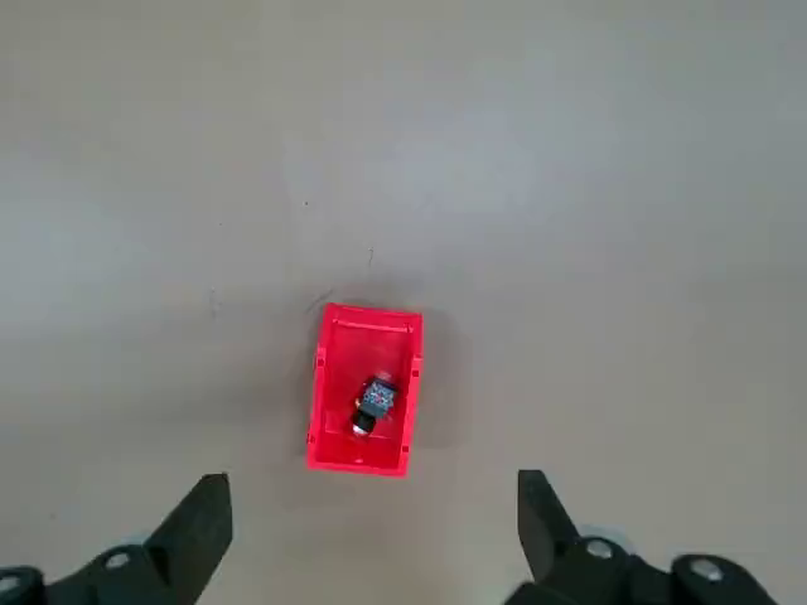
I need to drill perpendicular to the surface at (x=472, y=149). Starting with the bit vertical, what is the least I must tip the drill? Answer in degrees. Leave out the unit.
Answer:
0
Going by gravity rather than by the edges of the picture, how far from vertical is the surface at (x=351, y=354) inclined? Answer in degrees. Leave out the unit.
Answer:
88
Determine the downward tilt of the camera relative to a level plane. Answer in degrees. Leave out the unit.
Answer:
81
